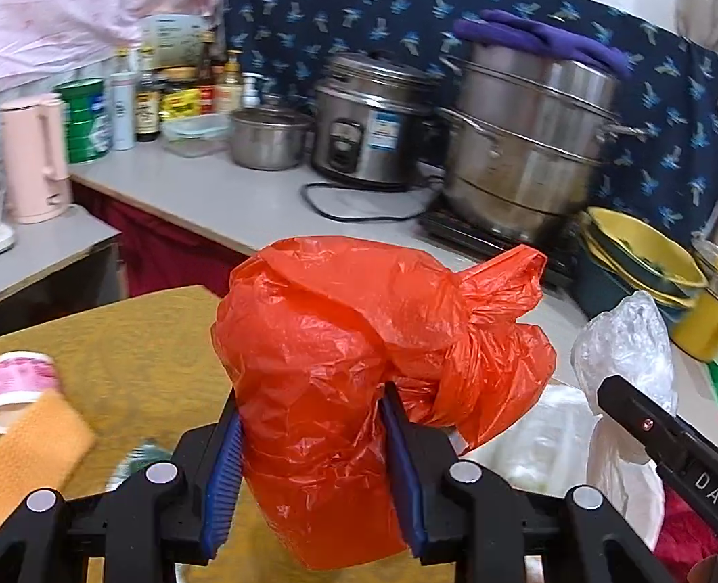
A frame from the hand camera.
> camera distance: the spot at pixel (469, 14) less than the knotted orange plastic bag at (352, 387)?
Nope.
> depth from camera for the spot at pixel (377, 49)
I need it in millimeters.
922 millimeters.
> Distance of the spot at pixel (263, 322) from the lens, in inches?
4.2 inches.
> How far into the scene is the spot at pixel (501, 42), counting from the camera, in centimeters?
49.8 centimeters.
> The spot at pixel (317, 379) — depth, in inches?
4.0 inches.
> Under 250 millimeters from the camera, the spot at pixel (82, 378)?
Nope.
